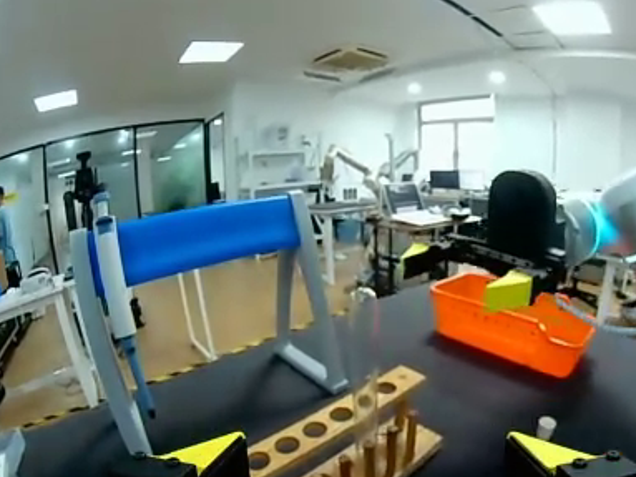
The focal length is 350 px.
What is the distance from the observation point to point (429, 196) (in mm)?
5702

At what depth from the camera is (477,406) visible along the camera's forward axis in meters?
0.39

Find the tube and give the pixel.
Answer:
(366, 348)

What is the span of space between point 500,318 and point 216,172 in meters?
6.03

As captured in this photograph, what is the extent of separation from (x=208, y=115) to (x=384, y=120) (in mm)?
3118

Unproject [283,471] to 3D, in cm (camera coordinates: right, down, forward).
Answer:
(-3.3, 17.4, 22.7)

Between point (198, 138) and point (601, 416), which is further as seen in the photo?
point (198, 138)

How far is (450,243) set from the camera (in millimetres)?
326

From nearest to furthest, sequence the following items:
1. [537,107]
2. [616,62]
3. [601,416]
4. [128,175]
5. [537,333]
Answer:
[601,416] < [537,333] < [616,62] < [537,107] < [128,175]

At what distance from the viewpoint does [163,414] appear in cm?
42.0

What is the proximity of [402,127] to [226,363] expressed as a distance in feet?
21.88

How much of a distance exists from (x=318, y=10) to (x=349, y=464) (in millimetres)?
3355

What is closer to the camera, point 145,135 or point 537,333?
point 537,333

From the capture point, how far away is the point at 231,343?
234.0 cm

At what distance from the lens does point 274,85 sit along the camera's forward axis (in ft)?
16.35

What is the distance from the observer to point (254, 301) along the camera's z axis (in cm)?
313.5

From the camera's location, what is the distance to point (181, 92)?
4.78 metres

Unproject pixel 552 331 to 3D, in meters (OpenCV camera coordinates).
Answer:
(0.422, 0.155, 0.522)
